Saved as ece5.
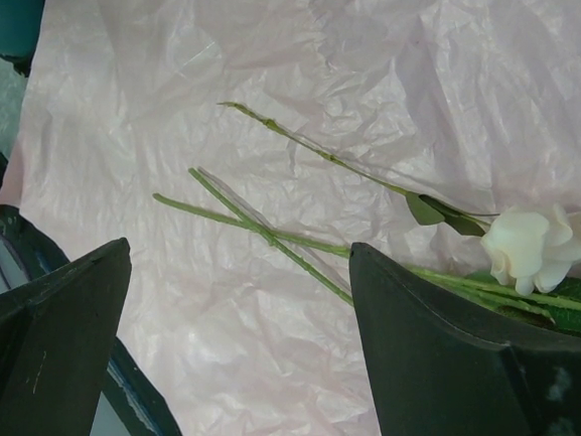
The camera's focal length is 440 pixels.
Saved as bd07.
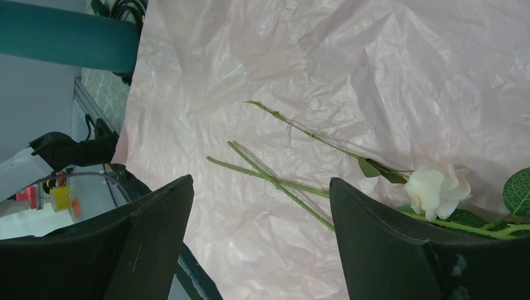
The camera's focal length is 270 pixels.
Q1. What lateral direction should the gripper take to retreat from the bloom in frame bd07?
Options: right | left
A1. left

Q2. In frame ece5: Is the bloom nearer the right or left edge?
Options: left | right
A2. right

